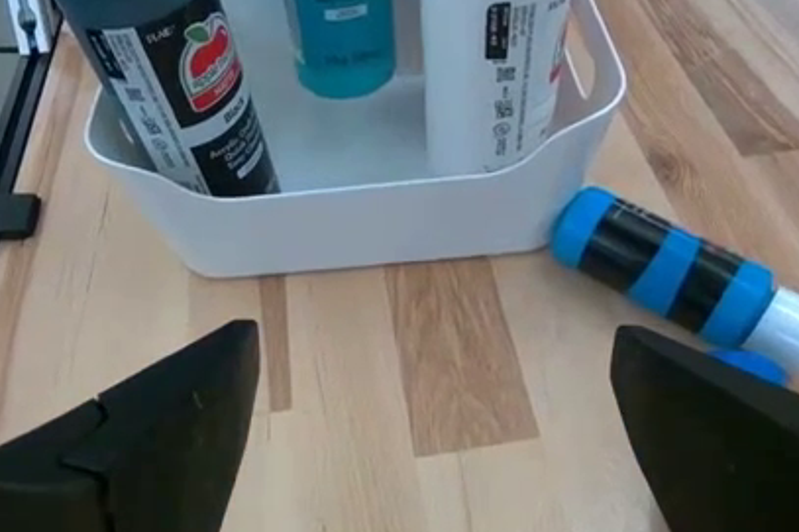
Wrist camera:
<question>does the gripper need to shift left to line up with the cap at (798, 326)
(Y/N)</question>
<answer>N.</answer>
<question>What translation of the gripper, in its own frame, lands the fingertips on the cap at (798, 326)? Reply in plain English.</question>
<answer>Shift 13.3 cm right, 4.9 cm down and 9.8 cm forward.</answer>
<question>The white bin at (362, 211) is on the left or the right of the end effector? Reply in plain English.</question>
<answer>My answer: left.</answer>
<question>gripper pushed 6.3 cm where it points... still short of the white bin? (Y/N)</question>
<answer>Y.</answer>
